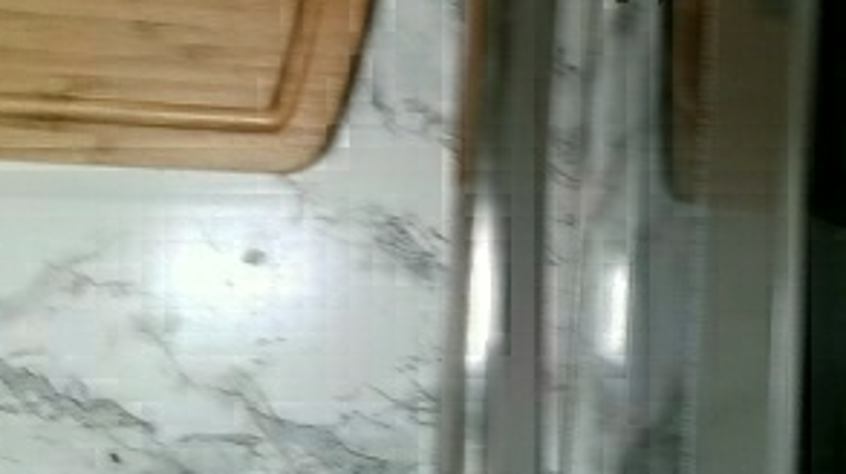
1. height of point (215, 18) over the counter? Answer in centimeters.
Relative to the counter, the height of point (215, 18) is 1.9 centimeters.
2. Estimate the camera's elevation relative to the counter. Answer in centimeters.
The lens's height over the counter is 36.3 centimeters.
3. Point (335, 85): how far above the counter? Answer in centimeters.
Relative to the counter, the height of point (335, 85) is 2.0 centimeters.
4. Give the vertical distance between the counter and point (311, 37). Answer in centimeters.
Relative to the counter, the height of point (311, 37) is 1.8 centimeters.
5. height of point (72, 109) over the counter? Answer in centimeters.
Relative to the counter, the height of point (72, 109) is 1.9 centimeters.
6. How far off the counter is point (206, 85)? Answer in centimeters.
Measured up from the counter, point (206, 85) is at 1.9 centimeters.
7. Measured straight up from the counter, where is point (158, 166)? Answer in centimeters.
Point (158, 166) is 1.6 centimeters above the counter.
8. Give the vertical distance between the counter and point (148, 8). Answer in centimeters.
Measured up from the counter, point (148, 8) is at 1.9 centimeters.
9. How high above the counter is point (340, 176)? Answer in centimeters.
Relative to the counter, the height of point (340, 176) is 0.0 centimeters.
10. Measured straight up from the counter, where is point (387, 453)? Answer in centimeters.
Point (387, 453) is 0.0 centimeters above the counter.
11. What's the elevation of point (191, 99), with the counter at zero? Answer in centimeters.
Relative to the counter, the height of point (191, 99) is 1.9 centimeters.
